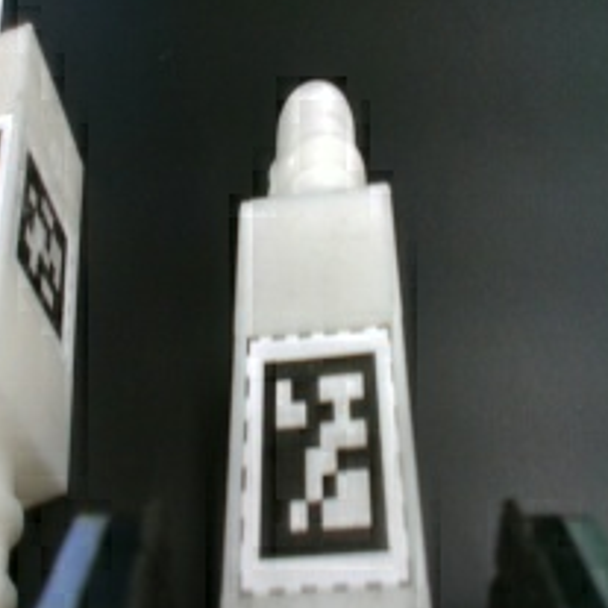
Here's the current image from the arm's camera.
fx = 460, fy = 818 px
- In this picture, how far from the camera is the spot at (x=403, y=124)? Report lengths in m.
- 0.142 metres
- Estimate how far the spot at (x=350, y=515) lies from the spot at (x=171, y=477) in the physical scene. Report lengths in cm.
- 5.4 centimetres
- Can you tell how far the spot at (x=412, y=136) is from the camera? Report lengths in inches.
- 5.5 inches
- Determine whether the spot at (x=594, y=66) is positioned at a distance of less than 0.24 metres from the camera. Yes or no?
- Yes
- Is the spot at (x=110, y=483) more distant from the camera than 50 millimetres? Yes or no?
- Yes
